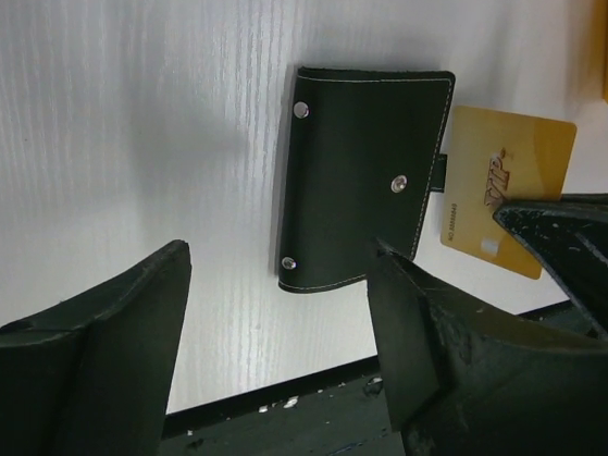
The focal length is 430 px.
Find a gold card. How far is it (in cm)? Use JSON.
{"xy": [507, 189], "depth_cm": 20.5}
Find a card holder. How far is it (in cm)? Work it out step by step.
Position in the image: (365, 179)
Edges: (355, 281), (375, 70)
Apparent span = √((375 - 355)² + (281 - 70)²) = 212 px
True span ≈ 10.2 cm
Depth = focal length · true span / apparent span = 430 · 10.2 / 212 = 20.7 cm
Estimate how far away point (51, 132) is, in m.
0.146
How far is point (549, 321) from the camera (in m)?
0.355
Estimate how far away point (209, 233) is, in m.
0.188
